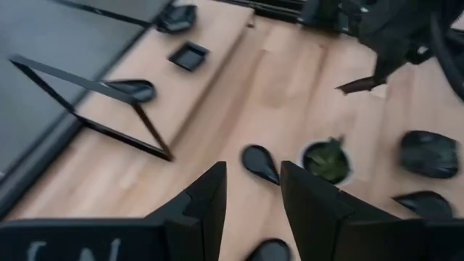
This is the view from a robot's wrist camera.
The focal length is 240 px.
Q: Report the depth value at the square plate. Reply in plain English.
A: The square plate lies at roughly 46.6 centimeters from the camera.
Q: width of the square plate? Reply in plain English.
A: Measured across, the square plate comes to 5.8 centimeters.
